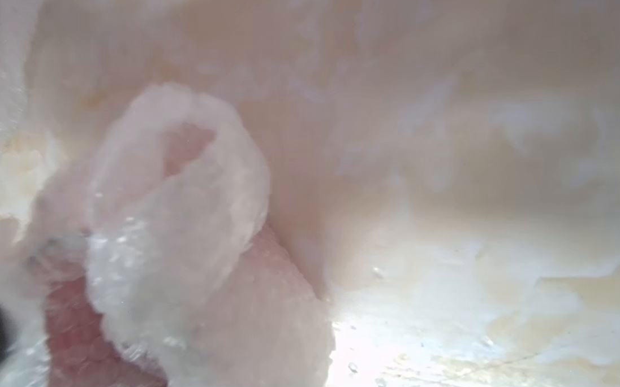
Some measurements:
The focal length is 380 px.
Q: I want to know how far the spot at pixel (x=373, y=20) is from the camera.
A. 16 cm
B. 7 cm
C. 24 cm
D. 10 cm
A: A
Q: The spot at pixel (x=430, y=306) and the spot at pixel (x=612, y=11): which one is nearer to the camera?
A. the spot at pixel (x=430, y=306)
B. the spot at pixel (x=612, y=11)
A: B
Q: distance the spot at pixel (x=561, y=205) and the spot at pixel (x=326, y=113)
A. 9 cm
B. 4 cm
C. 6 cm
A: A
